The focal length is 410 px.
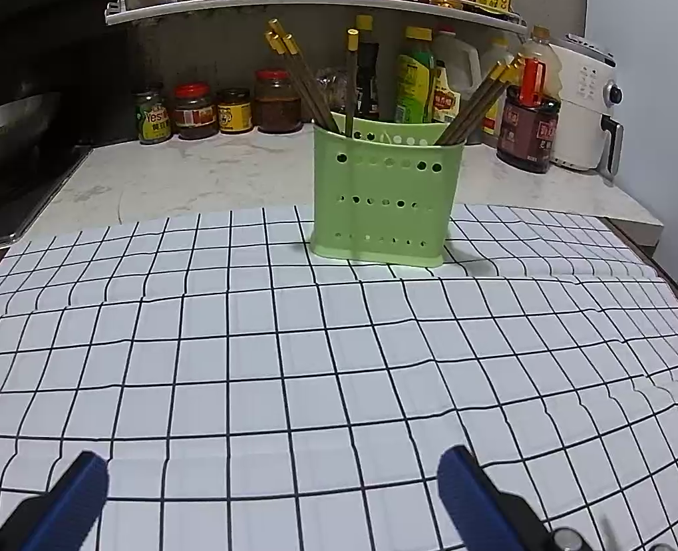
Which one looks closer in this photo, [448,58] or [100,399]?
[100,399]

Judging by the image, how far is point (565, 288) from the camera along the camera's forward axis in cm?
41.4

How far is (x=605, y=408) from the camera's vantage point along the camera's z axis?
0.278 m

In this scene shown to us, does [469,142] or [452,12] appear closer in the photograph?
[452,12]

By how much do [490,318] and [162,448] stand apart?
11.64 inches

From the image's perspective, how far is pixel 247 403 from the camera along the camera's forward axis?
263mm

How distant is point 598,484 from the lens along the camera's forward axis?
0.735ft

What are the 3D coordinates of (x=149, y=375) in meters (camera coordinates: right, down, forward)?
(-0.140, 0.072, 0.273)

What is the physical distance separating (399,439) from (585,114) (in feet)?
2.735

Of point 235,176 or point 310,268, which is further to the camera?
point 235,176

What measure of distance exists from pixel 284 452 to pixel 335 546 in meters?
0.069

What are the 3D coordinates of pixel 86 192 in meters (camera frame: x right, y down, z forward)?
(-0.398, -0.151, 0.567)

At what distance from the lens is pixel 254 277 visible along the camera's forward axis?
0.376 meters

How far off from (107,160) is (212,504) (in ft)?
2.370

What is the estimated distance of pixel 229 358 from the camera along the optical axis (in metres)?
0.296

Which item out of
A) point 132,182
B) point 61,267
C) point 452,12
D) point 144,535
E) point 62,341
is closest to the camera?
point 144,535

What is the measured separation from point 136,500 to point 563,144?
3.148 ft

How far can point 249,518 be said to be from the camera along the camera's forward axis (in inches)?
7.71

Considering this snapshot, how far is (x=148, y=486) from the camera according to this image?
0.201m

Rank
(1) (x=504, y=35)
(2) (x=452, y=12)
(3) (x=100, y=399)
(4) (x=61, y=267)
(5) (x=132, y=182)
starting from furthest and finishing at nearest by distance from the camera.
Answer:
(1) (x=504, y=35)
(2) (x=452, y=12)
(5) (x=132, y=182)
(4) (x=61, y=267)
(3) (x=100, y=399)

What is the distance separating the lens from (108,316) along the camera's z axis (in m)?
0.318

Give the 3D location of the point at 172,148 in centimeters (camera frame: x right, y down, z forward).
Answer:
(-31.0, -25.9, 72.6)

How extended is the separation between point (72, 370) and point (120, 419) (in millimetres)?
73
